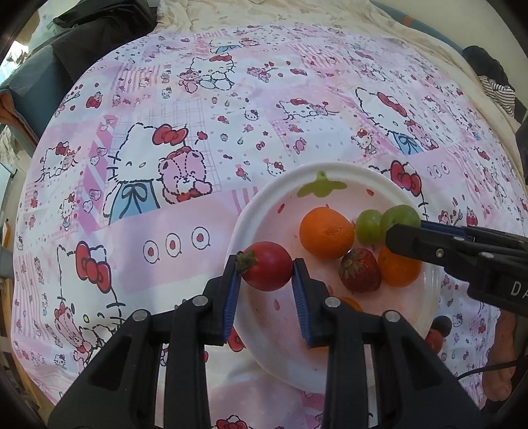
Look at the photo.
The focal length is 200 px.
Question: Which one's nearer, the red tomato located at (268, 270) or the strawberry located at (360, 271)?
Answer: red tomato

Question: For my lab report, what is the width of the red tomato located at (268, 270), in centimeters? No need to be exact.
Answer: 3

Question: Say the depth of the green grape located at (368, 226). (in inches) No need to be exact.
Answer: 6

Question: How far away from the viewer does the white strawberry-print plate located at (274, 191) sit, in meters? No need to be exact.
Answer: 0.17

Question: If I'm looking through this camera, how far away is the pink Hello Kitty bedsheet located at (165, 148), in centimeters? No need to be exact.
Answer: 18

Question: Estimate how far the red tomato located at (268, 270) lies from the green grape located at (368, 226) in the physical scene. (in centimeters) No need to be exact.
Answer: 11

